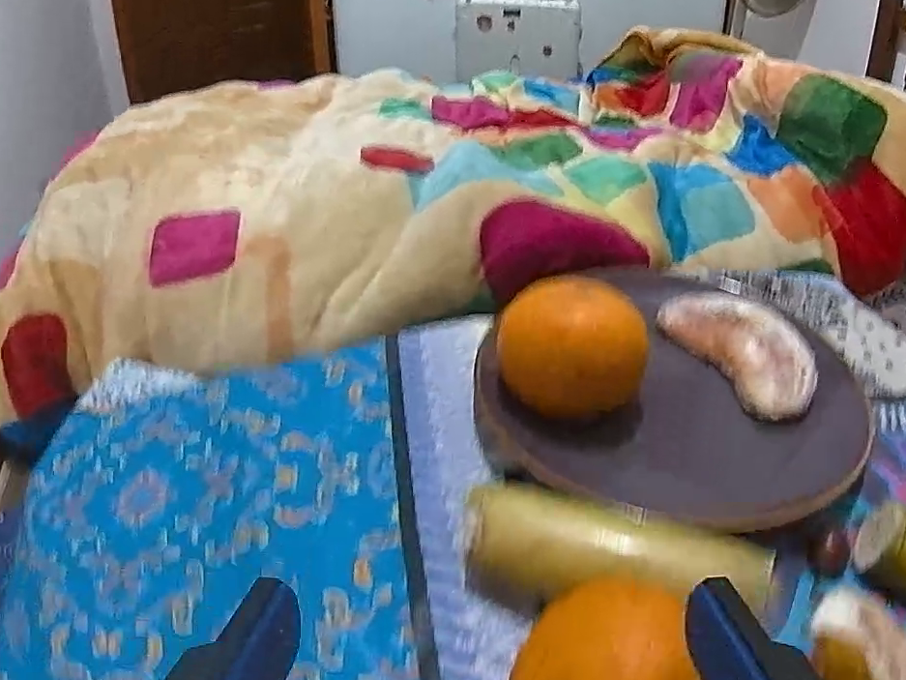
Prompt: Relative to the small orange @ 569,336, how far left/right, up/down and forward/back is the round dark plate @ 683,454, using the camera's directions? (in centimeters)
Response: Right 5.2cm, then down 4.9cm, then forward 1.4cm.

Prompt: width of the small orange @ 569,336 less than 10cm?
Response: Yep.

